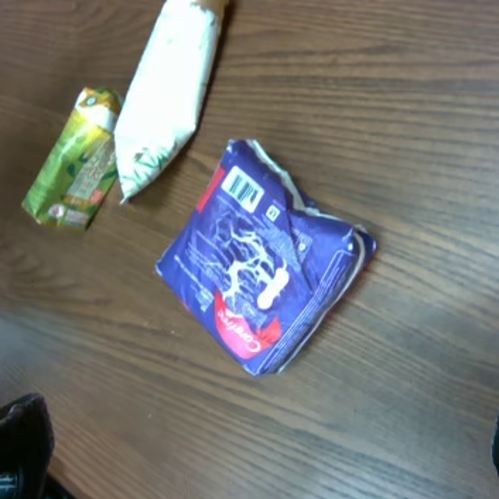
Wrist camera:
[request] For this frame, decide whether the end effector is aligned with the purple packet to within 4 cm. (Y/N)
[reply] N.
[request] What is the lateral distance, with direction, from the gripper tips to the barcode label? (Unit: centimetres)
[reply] 2.2 cm to the left, roughly.
